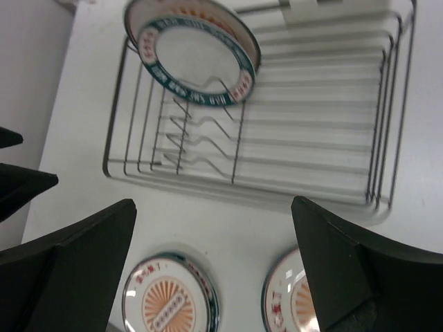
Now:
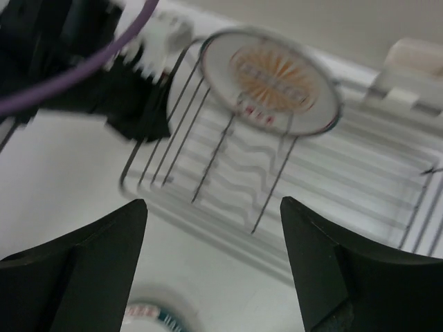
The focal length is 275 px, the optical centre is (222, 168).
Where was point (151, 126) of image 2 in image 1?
moved
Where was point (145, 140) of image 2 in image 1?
moved
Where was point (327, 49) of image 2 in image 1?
out of view
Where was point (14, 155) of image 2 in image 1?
hidden
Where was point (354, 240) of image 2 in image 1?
on the gripper
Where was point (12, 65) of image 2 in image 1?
moved
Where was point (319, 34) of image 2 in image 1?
out of view
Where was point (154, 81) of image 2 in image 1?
moved
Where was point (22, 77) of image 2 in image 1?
moved
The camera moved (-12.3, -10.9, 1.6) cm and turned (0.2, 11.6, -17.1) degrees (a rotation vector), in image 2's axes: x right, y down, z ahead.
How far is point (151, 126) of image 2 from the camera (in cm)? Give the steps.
In image 1: it moved, so can't triangulate
Depth by eye ≈ 34.3 cm
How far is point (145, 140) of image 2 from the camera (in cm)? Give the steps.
In image 1: it moved, so can't triangulate
Depth by eye ≈ 34.6 cm
